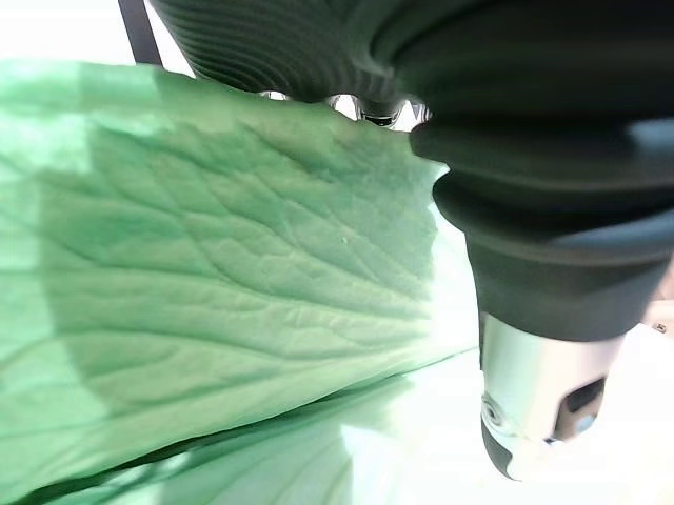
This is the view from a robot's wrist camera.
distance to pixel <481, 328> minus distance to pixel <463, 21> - 1.2 inches
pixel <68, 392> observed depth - 2.8 inches
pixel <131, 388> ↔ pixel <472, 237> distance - 3.2 inches
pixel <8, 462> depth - 2.6 inches
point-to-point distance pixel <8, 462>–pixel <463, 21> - 4.4 inches
